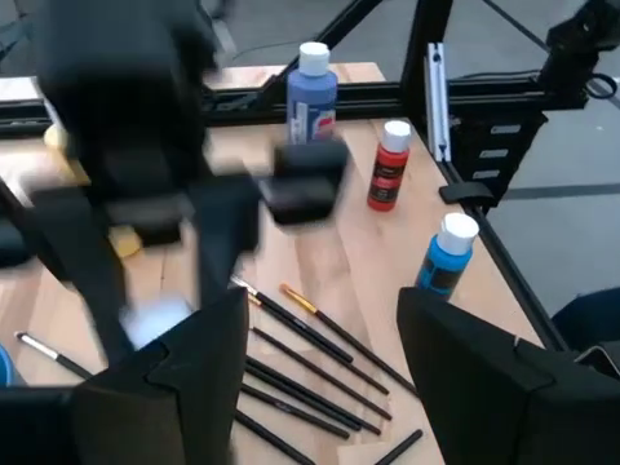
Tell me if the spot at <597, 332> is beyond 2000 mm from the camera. no
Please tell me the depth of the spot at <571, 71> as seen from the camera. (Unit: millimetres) 627 mm
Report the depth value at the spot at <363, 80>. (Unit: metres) 0.694 m
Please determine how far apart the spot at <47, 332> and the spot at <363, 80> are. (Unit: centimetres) 57.7 cm
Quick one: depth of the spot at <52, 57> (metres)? 0.128 m
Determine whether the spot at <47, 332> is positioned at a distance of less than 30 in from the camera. yes
